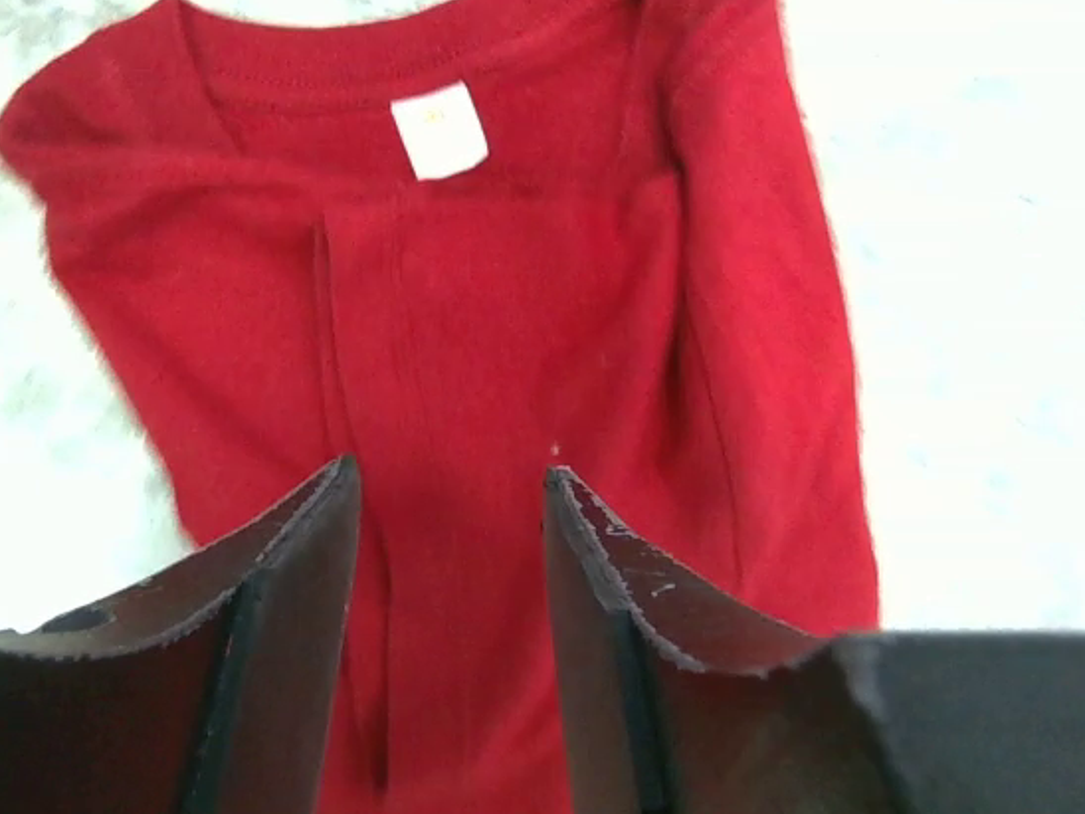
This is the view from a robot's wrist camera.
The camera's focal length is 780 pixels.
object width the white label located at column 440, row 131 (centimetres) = 2.7
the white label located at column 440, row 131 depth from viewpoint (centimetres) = 25.5
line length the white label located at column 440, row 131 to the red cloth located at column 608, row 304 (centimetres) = 8.0
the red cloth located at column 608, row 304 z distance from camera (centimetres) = 26.2
